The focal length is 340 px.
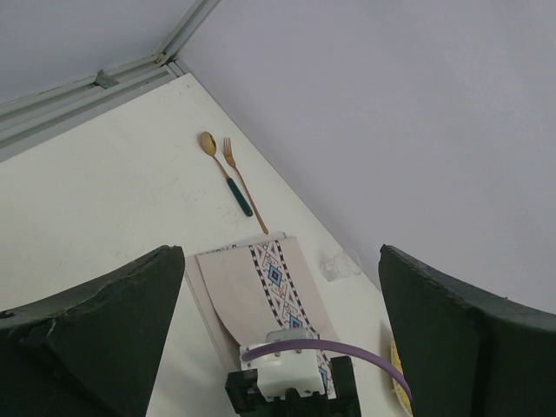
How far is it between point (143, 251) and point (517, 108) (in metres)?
0.706

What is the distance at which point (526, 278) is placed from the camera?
83.3 cm

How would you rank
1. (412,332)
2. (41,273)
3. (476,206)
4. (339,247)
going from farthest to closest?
(339,247), (476,206), (41,273), (412,332)

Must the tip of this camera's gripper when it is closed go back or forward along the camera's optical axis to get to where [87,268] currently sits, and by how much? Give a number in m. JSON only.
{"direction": "forward", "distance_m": 0.241}

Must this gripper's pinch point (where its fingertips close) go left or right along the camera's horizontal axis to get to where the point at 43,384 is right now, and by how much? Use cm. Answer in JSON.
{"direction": "left", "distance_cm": 4.6}

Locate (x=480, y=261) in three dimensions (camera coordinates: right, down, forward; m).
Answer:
(0.505, 0.124, 0.841)

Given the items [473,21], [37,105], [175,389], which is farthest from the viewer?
[473,21]

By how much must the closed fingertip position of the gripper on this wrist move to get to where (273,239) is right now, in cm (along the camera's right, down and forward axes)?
(-1.0, 3.7, 53.4)

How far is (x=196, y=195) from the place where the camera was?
580mm

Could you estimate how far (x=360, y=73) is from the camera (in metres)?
0.677

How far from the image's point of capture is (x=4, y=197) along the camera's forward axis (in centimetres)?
36.1

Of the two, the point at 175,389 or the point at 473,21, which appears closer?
the point at 175,389

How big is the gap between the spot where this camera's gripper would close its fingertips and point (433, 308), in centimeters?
7.0

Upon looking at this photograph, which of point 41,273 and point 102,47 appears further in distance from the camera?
point 102,47

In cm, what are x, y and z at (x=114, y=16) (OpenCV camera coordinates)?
(-23.4, -28.0, 48.1)

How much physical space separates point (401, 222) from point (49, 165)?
28.60 inches

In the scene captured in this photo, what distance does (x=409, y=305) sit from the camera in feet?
0.370

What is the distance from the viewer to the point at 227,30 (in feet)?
2.288

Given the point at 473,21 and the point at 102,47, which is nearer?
the point at 102,47

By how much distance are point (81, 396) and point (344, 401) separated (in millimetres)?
348

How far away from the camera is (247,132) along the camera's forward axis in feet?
2.648

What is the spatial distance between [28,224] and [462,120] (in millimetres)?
737

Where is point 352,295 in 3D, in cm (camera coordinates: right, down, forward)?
(17.8, 20.1, 81.8)

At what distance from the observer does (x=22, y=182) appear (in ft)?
1.249

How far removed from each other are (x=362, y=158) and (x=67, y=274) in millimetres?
613

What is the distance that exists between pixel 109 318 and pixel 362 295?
0.835m

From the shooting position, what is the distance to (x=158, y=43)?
28.04 inches
